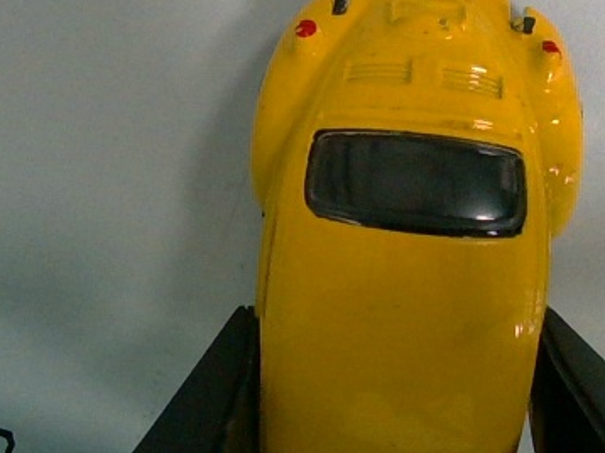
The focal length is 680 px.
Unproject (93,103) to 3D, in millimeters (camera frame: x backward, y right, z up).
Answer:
(-120, -37, 22)

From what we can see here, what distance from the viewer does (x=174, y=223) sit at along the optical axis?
0.128 meters

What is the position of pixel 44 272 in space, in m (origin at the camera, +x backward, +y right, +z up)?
(-0.137, -0.052, -0.009)

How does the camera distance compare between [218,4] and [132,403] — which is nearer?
[218,4]

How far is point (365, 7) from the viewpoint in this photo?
92mm

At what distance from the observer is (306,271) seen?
0.082m

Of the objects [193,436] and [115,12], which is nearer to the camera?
[193,436]

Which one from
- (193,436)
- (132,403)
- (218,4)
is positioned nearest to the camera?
(193,436)

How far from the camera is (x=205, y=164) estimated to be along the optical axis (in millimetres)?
122

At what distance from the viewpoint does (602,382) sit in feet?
0.258

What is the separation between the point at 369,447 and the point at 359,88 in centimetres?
4.4

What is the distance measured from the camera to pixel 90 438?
0.507 feet

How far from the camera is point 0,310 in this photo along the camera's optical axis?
0.471ft

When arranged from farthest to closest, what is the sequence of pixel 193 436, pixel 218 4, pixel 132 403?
pixel 132 403 > pixel 218 4 > pixel 193 436

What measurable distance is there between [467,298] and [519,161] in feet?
0.058

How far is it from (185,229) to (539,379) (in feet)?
0.228

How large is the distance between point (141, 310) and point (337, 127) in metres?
0.072

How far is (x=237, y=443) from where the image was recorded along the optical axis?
0.077m

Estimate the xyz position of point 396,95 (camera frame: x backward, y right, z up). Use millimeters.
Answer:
(-83, 12, 16)

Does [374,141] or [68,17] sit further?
[68,17]

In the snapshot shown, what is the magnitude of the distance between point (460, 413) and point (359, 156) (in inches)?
1.30

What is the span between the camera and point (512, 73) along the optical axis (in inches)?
3.39
